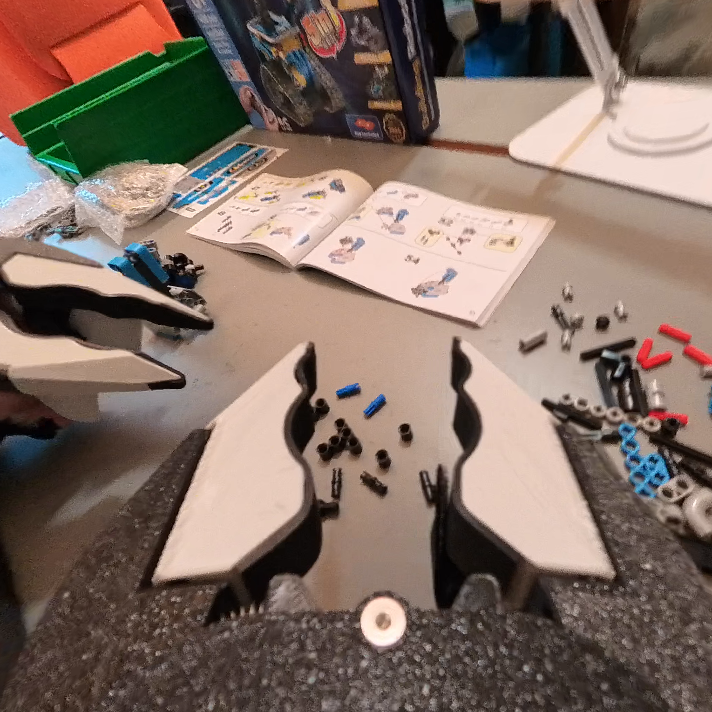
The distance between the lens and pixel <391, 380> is 24.0 centimetres.
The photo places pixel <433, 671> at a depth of 4.3 centimetres.
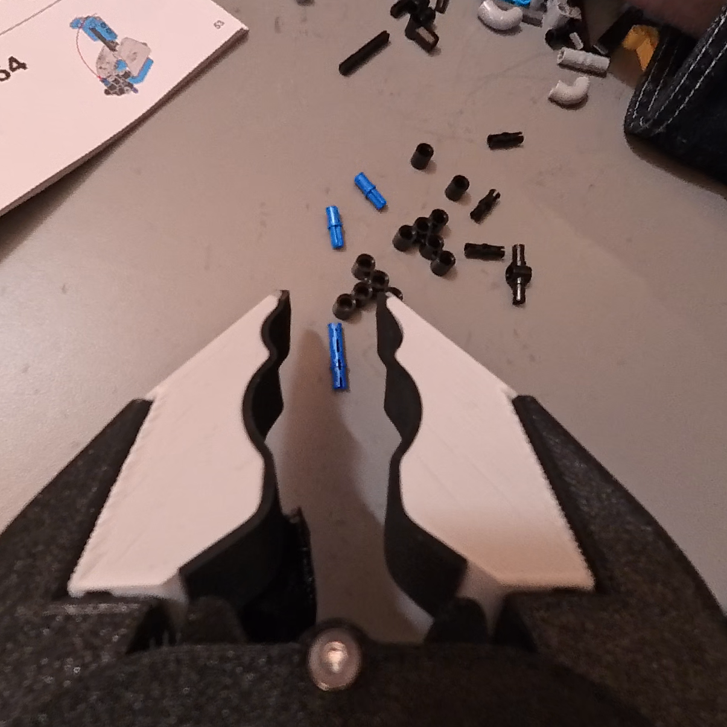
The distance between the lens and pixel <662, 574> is 6.7 centimetres.
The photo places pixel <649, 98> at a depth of 22.4 centimetres.
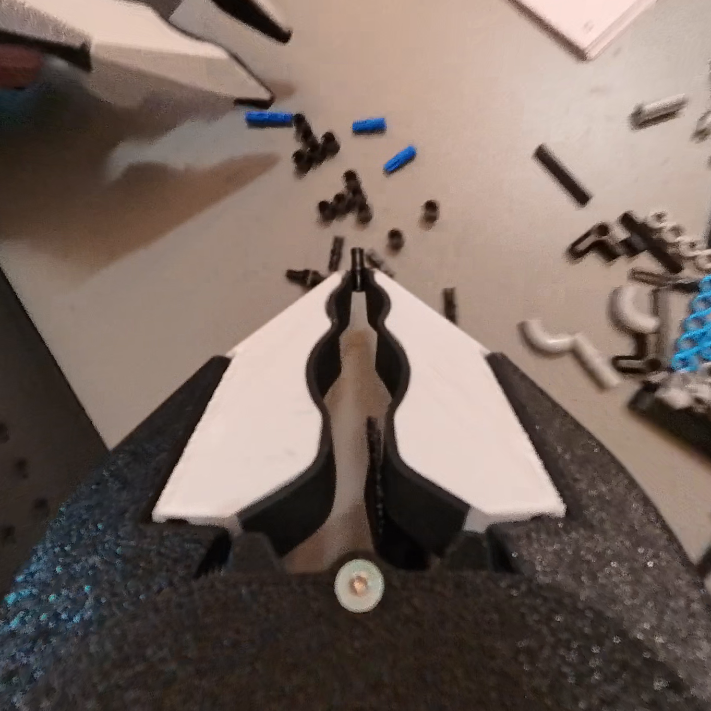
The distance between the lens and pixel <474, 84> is 17.6 centimetres.
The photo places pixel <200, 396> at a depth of 8.6 centimetres.
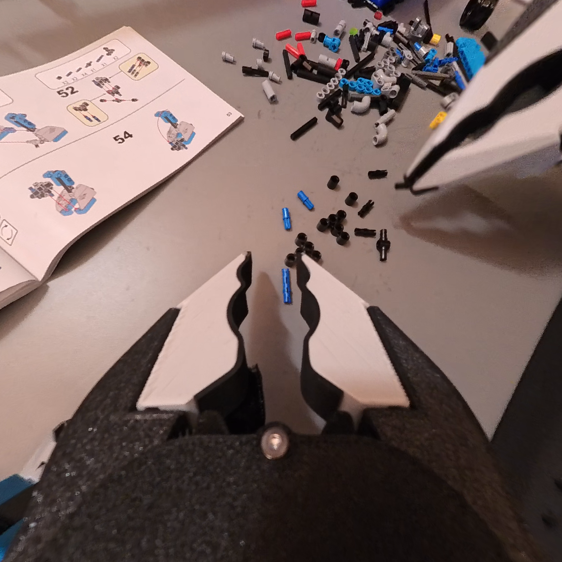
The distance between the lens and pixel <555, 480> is 15.0 centimetres.
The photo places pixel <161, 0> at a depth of 22.4 centimetres.
